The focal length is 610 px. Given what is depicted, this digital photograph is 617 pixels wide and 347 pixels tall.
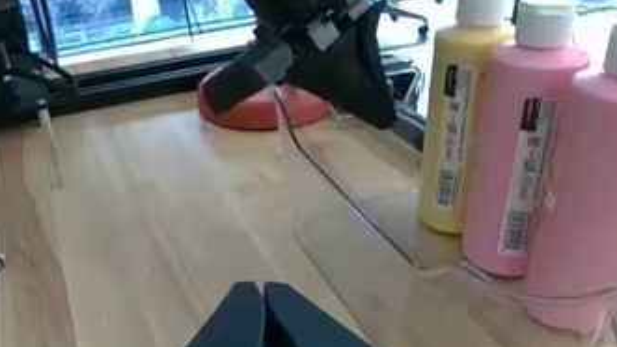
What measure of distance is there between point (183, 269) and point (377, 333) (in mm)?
135

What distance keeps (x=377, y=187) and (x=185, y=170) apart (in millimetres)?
166

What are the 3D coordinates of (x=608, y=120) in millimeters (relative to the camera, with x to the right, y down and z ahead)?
(131, -23, 294)

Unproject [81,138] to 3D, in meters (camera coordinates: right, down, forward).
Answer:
(-0.232, -0.036, 0.591)

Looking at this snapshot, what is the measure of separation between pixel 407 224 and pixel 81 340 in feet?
0.795

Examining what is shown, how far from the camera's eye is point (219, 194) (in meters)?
0.492

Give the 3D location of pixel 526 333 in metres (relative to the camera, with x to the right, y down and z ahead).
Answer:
(0.120, 0.090, 0.357)

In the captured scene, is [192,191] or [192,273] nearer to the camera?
[192,273]

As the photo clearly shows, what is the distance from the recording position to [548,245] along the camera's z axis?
1.121 ft

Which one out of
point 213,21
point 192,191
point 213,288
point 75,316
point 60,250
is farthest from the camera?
point 213,21

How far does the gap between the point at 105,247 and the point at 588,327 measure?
30.8 centimetres

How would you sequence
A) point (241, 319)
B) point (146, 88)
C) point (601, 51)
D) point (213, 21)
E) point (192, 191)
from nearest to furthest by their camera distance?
1. point (241, 319)
2. point (601, 51)
3. point (192, 191)
4. point (146, 88)
5. point (213, 21)

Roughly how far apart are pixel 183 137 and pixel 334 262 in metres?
0.247

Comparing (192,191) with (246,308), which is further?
(192,191)

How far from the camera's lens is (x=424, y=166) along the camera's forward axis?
439mm

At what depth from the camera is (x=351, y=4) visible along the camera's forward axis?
38.8 cm

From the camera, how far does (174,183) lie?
50.8 cm

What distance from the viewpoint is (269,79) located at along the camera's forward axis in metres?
0.328

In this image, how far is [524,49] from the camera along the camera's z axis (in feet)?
1.138

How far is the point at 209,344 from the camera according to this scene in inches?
2.96

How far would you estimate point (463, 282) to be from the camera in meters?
0.396

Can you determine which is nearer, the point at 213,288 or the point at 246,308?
the point at 246,308

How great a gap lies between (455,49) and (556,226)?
121mm
